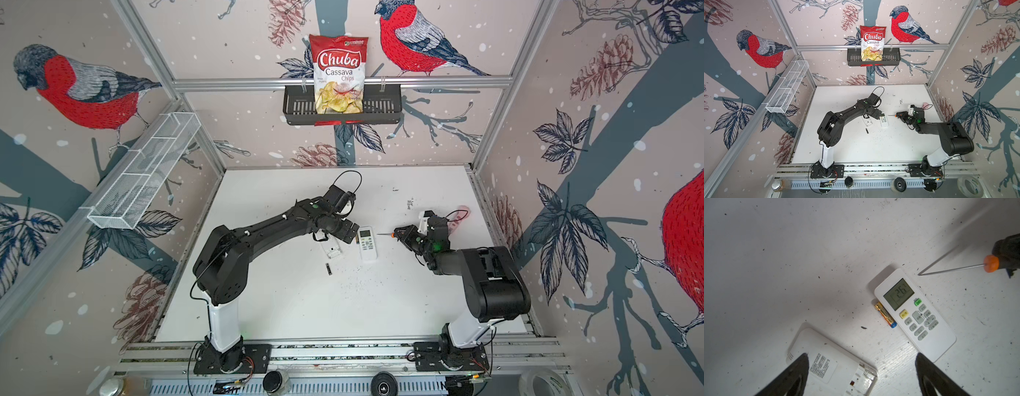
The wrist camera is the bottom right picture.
fingertip distance (the air-conditioner remote at pixel x=914, y=315) (inches) ... 4.0
